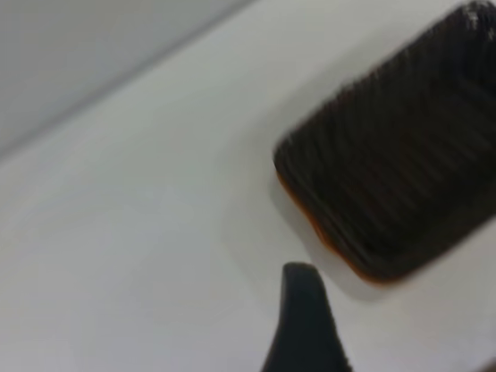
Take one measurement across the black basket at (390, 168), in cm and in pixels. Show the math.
Actual span ≈ 21.4 cm
Opposite edges: (371, 70), (479, 224)
Apparent span = sqrt((479 - 371)^2 + (224 - 70)^2) = 188 px
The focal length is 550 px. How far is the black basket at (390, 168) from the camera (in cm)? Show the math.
Depth = focal length * actual span / apparent span = 550 * 21.4 / 188 = 62.6 cm
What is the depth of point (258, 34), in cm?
79.7
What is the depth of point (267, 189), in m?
0.71
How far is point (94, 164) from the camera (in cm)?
75.8
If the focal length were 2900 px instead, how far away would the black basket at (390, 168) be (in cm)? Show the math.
Depth = focal length * actual span / apparent span = 2900 * 21.4 / 188 = 330.1 cm
